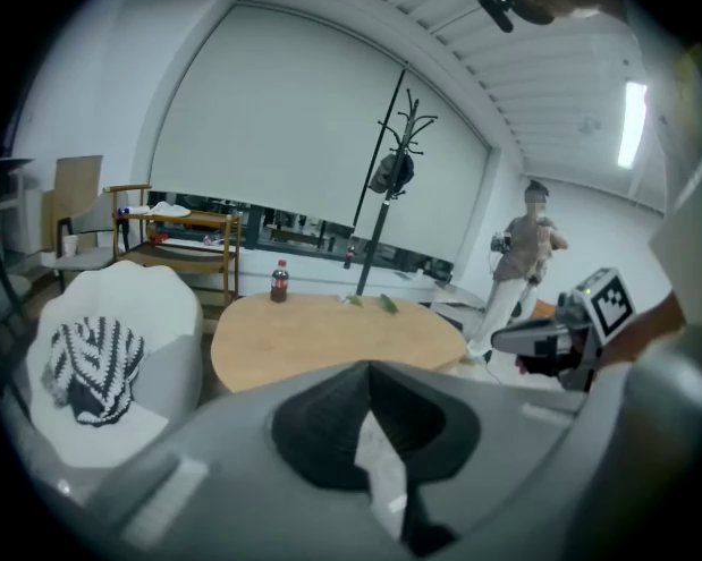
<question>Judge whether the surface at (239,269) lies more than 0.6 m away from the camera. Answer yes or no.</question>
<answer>Yes</answer>
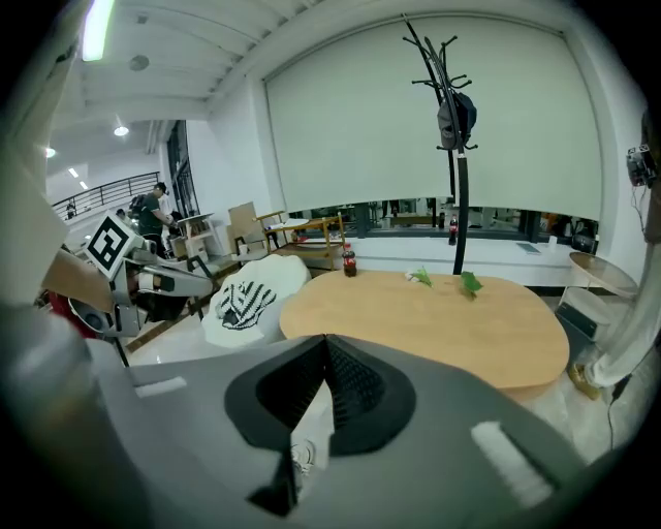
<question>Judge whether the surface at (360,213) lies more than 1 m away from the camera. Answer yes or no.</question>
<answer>Yes</answer>
